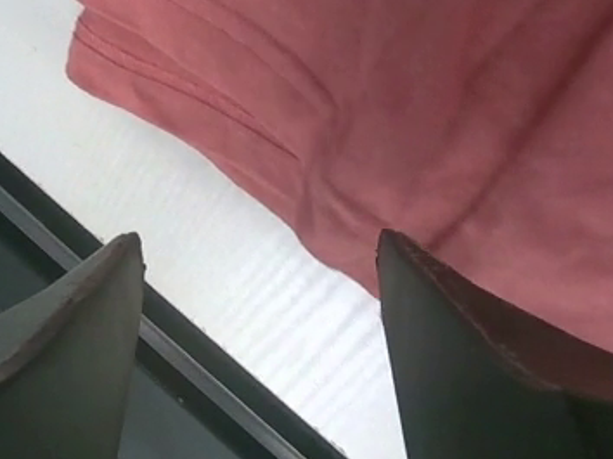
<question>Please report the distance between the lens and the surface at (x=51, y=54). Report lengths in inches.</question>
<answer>8.4 in</answer>
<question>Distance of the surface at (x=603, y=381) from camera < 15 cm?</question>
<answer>Yep</answer>
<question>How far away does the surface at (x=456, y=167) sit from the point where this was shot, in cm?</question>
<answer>17.5 cm</answer>
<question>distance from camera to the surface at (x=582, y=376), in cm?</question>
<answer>7.4 cm</answer>
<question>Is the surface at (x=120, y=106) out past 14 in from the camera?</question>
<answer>Nope</answer>
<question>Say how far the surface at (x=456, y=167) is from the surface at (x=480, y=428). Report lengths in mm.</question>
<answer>102 mm</answer>
